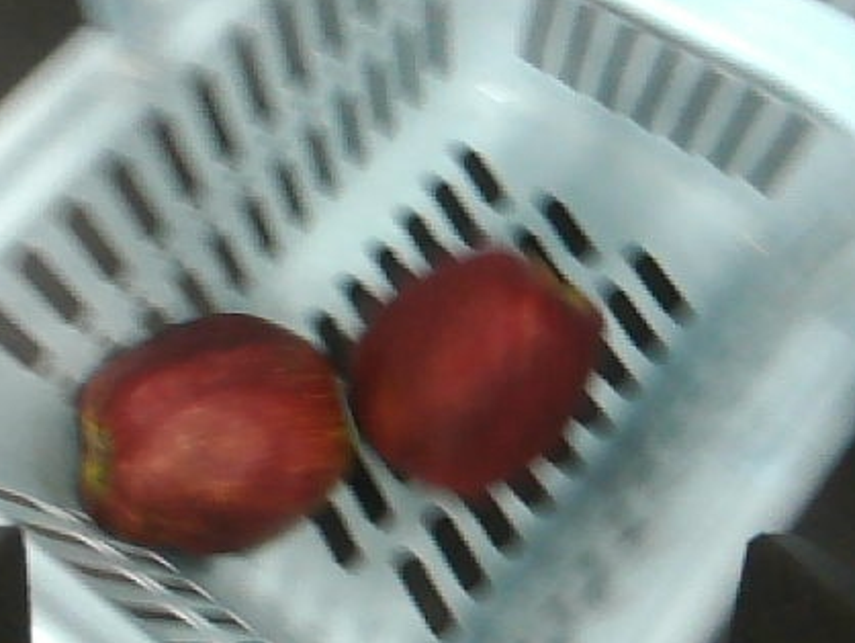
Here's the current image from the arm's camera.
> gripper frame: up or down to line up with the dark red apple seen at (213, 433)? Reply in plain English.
To aim directly at the dark red apple seen at (213, 433), the end effector must shift, in its own frame, down.
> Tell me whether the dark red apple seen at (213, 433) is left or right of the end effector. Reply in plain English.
Relative to the end effector, the dark red apple seen at (213, 433) falls on the left.
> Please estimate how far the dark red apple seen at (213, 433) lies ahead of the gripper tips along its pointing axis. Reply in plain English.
Projected onto the approach axis, the distance from the fingertips to the dark red apple seen at (213, 433) comes to 0.157 m.
